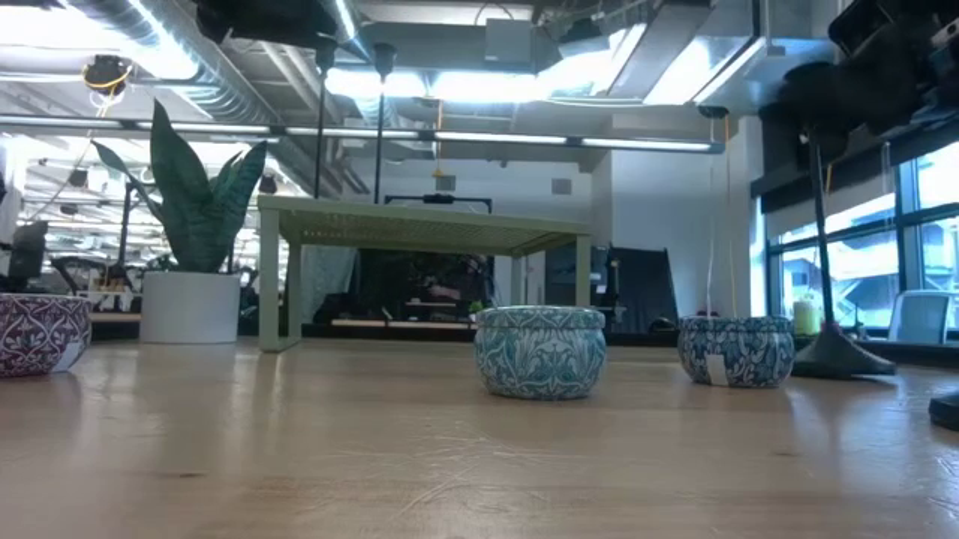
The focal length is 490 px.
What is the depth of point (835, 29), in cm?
41.5
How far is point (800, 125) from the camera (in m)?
0.392
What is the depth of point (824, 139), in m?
0.402
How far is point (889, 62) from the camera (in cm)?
34.4
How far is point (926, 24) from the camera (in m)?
0.367
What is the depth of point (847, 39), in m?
0.410
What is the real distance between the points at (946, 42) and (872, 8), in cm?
8.1
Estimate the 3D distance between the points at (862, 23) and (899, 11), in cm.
2.5
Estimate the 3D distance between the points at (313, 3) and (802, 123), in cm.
40.9
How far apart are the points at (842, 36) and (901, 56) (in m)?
0.091
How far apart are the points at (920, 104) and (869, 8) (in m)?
0.089
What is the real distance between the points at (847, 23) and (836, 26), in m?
0.010
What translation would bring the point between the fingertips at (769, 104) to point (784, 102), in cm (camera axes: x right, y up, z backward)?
0.3, -0.4, 1.4
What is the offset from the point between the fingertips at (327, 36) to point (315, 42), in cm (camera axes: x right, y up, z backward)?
-1.6, 0.1, -1.5
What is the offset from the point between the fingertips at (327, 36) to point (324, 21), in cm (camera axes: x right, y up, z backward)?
0.6, -0.1, 2.9
